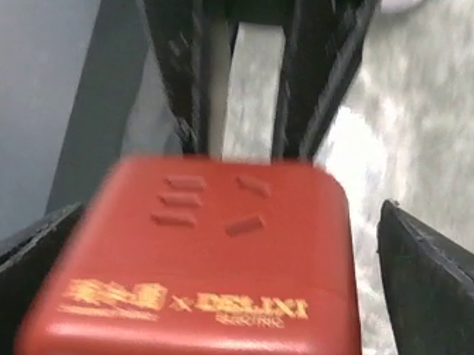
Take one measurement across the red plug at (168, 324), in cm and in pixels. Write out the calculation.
Physical size ≈ 5.5 cm
Endpoints: (24, 324), (358, 324)
Apparent size = 358 − 24 = 334 px
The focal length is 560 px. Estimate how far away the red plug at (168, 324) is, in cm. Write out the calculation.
Distance from the camera = focal length × physical size / apparent size = 560 × 5.5 / 334 = 9.2 cm
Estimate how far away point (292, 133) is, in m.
0.138
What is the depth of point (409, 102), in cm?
33.7
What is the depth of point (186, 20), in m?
0.129
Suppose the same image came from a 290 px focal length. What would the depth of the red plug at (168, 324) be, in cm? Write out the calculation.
Distance from the camera = focal length × physical size / apparent size = 290 × 5.5 / 334 = 4.8 cm
